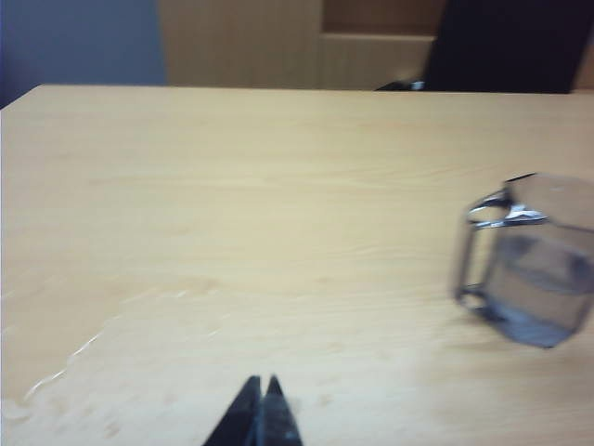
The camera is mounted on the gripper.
the mug near (x=534, y=269) ahead of fingertips along the approach axis (inches) = 6.1
the mug near (x=534, y=269) left/right of gripper = right
